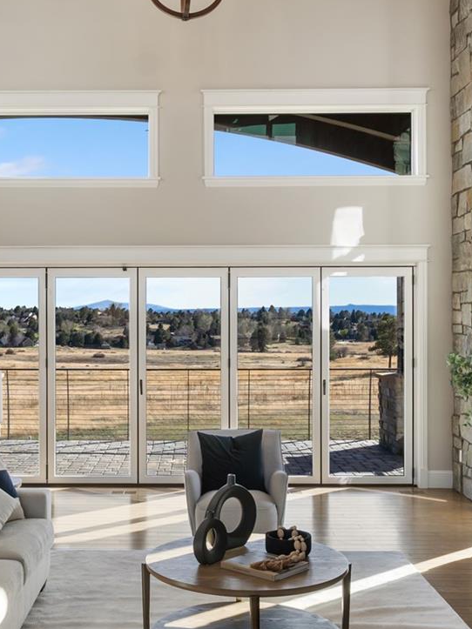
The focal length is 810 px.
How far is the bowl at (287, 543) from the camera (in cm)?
464.7
